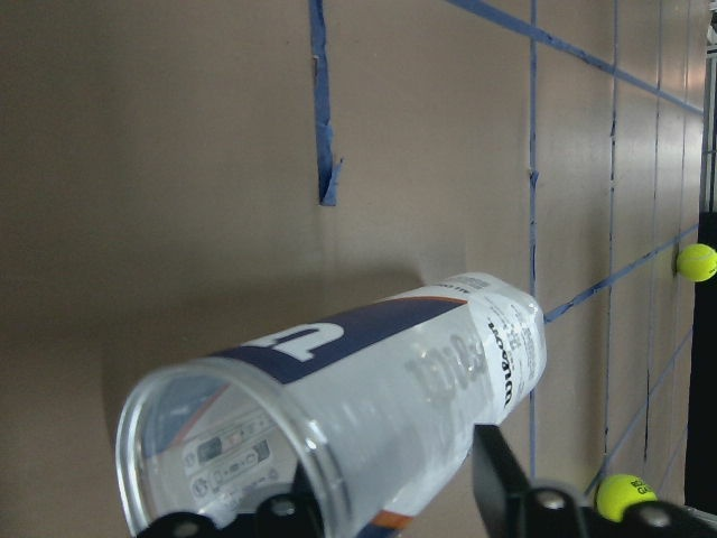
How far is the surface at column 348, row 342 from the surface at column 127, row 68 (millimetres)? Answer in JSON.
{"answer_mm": 114}
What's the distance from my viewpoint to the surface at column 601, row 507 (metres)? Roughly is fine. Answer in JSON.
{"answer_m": 0.62}
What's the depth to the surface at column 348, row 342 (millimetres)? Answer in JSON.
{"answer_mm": 163}
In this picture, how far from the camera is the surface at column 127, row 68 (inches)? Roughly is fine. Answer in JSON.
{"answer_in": 7}
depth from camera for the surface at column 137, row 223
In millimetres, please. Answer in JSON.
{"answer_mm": 174}
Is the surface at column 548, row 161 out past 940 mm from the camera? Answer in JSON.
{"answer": false}
